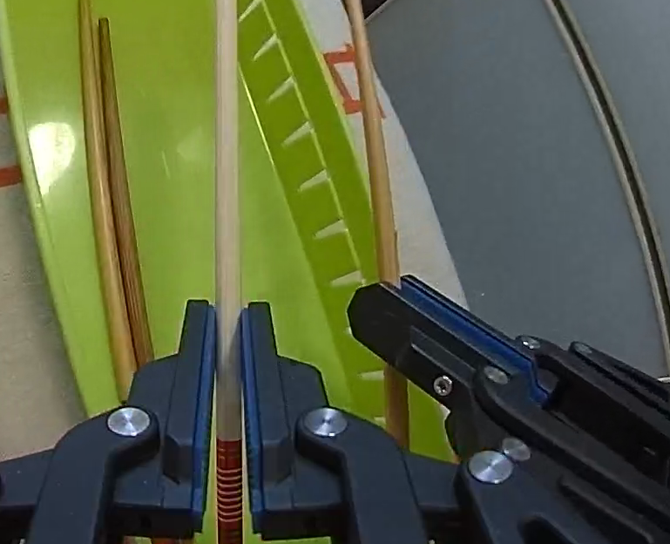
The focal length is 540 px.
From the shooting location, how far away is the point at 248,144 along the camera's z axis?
0.223 meters

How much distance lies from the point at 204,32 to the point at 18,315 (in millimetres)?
148

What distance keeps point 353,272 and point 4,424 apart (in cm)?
14.0

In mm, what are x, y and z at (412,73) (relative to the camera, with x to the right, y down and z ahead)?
(106, -249, 652)

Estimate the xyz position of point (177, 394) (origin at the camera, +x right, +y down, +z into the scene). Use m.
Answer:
(-0.027, 0.022, 0.089)

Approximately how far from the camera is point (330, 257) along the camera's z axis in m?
0.215

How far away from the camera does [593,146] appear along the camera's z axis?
504 millimetres

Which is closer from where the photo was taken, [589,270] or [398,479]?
[398,479]

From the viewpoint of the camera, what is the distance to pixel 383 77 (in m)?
0.690

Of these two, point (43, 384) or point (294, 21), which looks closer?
point (43, 384)

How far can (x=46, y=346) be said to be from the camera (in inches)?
6.50

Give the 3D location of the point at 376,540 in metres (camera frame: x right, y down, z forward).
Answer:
(0.007, 0.035, 0.064)

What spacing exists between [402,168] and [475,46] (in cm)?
37.7

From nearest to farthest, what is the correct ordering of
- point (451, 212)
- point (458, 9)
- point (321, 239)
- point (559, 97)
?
point (321, 239) → point (559, 97) → point (458, 9) → point (451, 212)

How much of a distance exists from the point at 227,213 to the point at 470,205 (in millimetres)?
557

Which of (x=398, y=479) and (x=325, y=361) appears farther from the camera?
(x=325, y=361)

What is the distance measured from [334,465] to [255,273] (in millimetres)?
141

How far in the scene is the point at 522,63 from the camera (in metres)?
0.535

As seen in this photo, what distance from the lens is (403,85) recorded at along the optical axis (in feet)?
2.200

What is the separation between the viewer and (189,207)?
0.204 metres

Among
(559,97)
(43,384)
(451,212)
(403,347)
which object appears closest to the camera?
(403,347)

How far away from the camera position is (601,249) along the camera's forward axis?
1.734 ft

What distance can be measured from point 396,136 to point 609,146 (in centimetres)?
33.1
